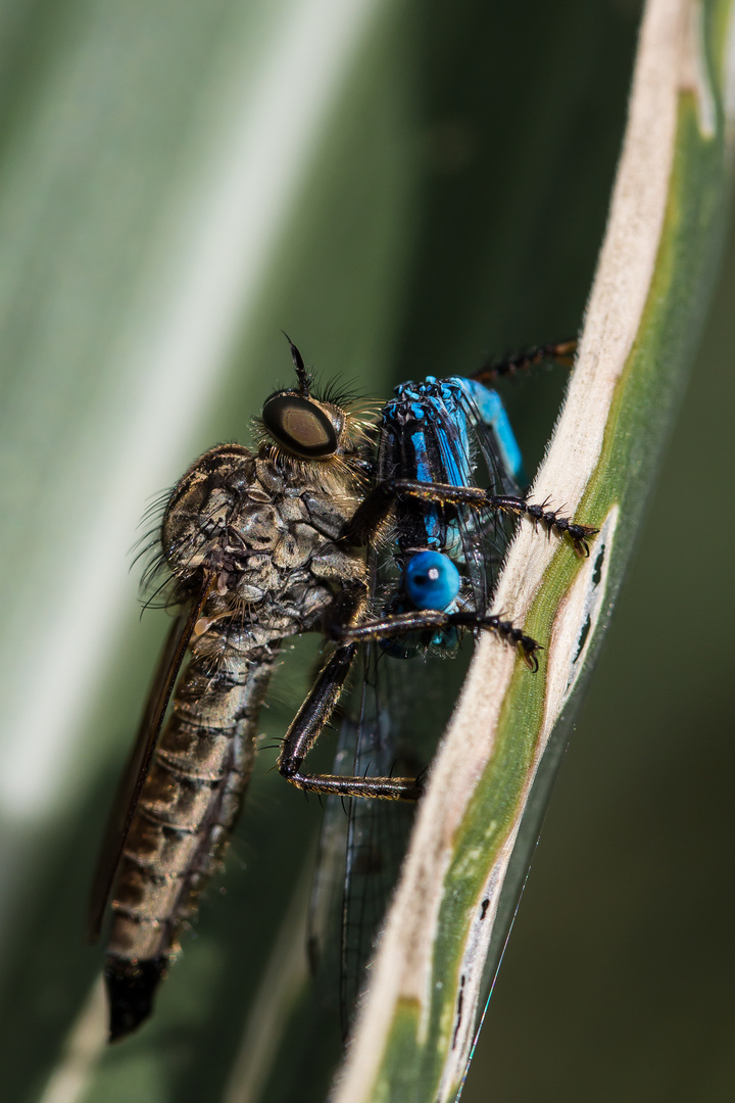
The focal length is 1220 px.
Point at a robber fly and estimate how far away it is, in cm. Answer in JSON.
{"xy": [238, 629], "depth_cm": 3.3}
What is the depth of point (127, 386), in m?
0.038
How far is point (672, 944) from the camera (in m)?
0.029
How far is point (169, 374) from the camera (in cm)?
3.8
